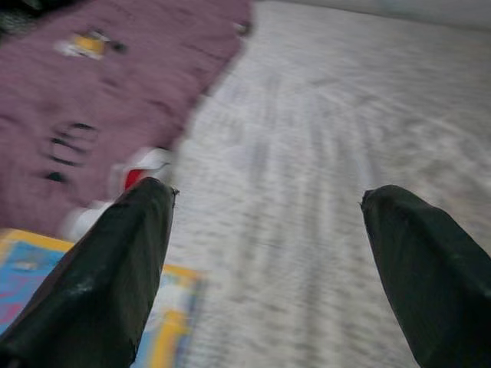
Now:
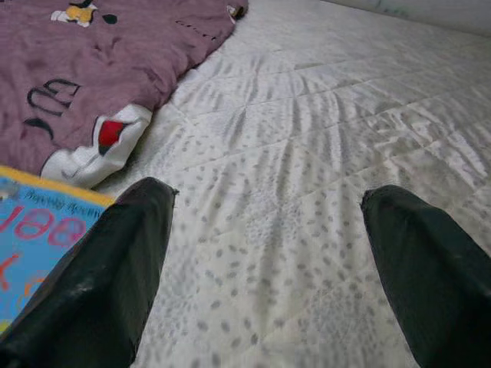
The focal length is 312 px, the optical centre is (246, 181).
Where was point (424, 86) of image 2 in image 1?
[446, 96]
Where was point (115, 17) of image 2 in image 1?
[125, 46]
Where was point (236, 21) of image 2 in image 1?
[244, 38]
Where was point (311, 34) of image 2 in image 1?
[322, 46]
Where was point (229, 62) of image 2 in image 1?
[243, 86]
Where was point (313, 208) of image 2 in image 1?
[353, 253]
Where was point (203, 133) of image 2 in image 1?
[228, 172]
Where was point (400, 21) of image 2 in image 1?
[410, 25]
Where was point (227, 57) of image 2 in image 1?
[241, 80]
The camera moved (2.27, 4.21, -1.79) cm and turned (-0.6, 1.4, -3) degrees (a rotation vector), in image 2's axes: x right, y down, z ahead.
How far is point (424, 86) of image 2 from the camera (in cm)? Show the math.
Match in image 1: (446, 96)
Lens distortion: small
Without the rotation = (446, 96) rotated by (0.6, -1.4, 3) degrees = (440, 104)
Disparity in y = 104 - 86 = 18 px
Pixels from centre = 104 - 181 = -77 px
Depth = (focal length × move down - pixels from centre × move ahead) / disparity = (312 × 4.21 - (-77) × (-1.79)) / 18 = (1313.52 - 137.83) / 18 = 1175.69 / 18 = 65.3 cm
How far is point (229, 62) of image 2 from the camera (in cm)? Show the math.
Match in image 1: (243, 86)
Lens distortion: small
Without the rotation = (243, 86) rotated by (0.6, -1.4, 3) degrees = (240, 82)
Disparity in y = 82 - 62 = 20 px
Pixels from centre = 82 - 181 = -99 px
Depth = (focal length × move down - pixels from centre × move ahead) / disparity = (312 × 4.21 - (-99) × (-1.79)) / 20 = (1313.52 - 177.21) / 20 = 1136.31 / 20 = 56.8 cm
